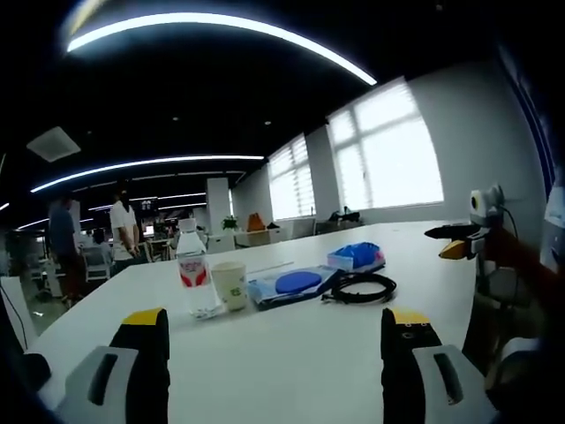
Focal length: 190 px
depth from camera for the point at (232, 241)
I need it in meters. Answer in JSON.
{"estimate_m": 3.56}
Give the depth of the point at (375, 104) relative to the camera. I need it in meters. Answer in JSON.
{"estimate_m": 2.30}
Compute the norm of the vector from the point at (182, 276) to the point at (252, 239). I need it in meters. Answer in JSON.
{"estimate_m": 3.52}
How far would I have to move to get from the point at (300, 304) to the point at (219, 243) in a straight line, in meters? Answer in JSON.
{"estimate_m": 3.25}
How far is the point at (252, 239) from me, looking through this camera, in meters? Answer in JSON.
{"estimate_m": 3.76}
